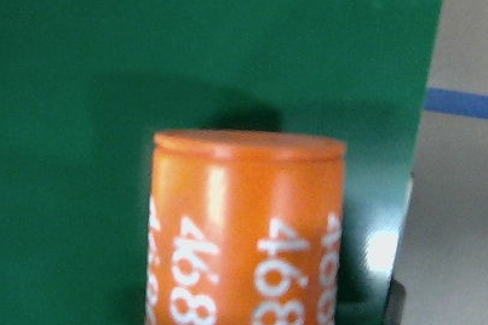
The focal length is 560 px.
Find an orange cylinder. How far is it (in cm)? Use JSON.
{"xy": [247, 204], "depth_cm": 12.1}
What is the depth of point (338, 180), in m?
0.13
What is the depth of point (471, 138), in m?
0.24
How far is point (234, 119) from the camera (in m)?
0.15
